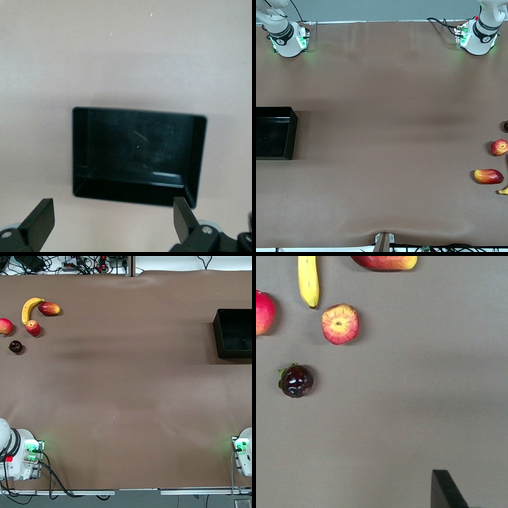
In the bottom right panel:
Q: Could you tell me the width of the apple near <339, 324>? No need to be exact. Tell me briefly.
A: Around 6cm, I'd say.
